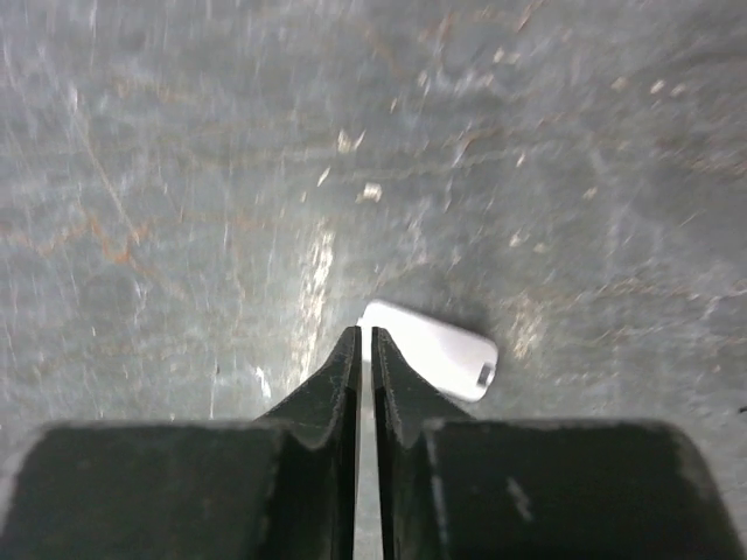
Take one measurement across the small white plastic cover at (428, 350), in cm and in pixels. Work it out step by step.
Real size ~ 6.3 cm
Opposite edges: (359, 323), (494, 377)
Apparent size = sqrt((494 - 359)**2 + (377 - 323)**2) = 145 px
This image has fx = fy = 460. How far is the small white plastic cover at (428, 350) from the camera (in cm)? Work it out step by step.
Depth = focal length * real size / apparent size = 460 * 6.3 / 145 = 20.0 cm
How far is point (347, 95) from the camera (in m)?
0.20
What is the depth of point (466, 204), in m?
0.19
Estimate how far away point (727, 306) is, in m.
0.17
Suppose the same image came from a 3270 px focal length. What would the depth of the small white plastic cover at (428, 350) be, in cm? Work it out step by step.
Depth = focal length * real size / apparent size = 3270 * 6.3 / 145 = 142.1 cm
